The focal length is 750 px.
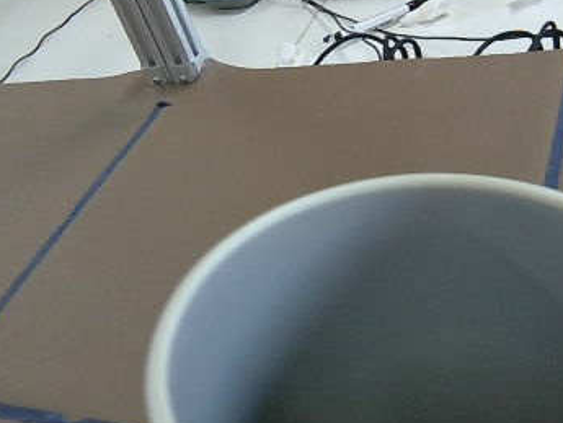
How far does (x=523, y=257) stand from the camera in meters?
0.162

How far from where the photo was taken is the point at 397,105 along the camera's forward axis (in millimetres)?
641

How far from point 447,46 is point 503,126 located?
32.4 centimetres

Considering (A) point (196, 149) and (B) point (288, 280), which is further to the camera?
(A) point (196, 149)

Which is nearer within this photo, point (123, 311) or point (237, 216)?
point (123, 311)

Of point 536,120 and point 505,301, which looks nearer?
point 505,301

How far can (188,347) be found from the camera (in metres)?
0.150

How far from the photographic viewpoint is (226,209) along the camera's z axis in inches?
24.07

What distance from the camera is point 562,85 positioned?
0.587 meters

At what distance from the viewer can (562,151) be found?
20.92 inches

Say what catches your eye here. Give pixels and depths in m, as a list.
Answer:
- cup (438, 381): 0.187 m

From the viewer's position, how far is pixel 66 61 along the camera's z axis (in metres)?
1.195

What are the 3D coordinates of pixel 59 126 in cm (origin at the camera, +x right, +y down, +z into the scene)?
(-23.1, -9.0, 80.8)

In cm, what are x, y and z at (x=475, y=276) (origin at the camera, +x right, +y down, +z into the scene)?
(4.4, 1.5, 17.0)

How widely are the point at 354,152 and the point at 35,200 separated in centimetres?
30.4

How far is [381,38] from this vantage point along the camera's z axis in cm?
90.3

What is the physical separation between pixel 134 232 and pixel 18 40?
834 mm

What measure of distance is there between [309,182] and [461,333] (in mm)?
428
